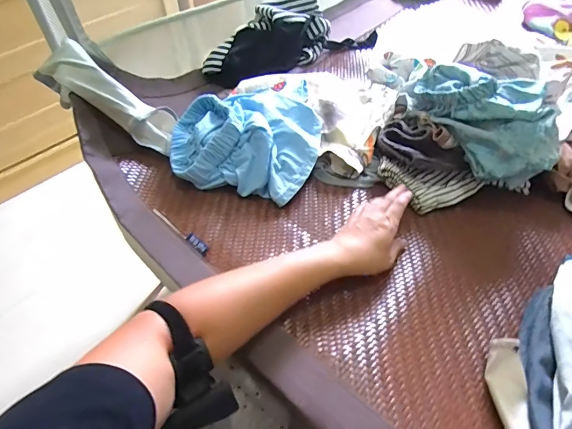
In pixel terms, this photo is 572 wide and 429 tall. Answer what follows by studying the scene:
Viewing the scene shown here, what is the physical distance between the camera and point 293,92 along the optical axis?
66.5cm

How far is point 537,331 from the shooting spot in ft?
1.336

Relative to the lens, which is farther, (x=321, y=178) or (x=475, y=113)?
(x=321, y=178)

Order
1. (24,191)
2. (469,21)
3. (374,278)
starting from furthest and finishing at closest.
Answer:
(24,191)
(469,21)
(374,278)

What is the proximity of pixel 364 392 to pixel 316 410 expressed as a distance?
0.052m

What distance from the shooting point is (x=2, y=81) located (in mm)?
1026

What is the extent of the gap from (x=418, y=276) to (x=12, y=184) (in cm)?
124.2

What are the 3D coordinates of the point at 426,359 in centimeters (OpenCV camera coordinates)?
(15.4, 15.9, 41.9)

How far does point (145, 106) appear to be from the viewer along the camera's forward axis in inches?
24.21

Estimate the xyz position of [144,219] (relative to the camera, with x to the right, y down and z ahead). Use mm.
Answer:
(-200, 7, 539)

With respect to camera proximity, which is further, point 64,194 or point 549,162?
point 64,194

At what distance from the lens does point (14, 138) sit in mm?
1117

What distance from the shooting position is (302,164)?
56.9cm

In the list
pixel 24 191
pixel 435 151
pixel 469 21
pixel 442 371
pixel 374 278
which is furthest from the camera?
pixel 24 191

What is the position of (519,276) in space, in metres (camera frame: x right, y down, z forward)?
(0.302, 0.080, 0.496)

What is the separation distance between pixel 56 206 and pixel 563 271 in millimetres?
1445

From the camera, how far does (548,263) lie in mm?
504

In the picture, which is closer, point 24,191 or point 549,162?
point 549,162

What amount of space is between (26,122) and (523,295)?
1.287m

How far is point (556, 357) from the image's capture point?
0.381 metres

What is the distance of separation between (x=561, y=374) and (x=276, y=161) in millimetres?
412

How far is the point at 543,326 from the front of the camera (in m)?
0.407

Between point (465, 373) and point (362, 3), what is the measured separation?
3.281 ft
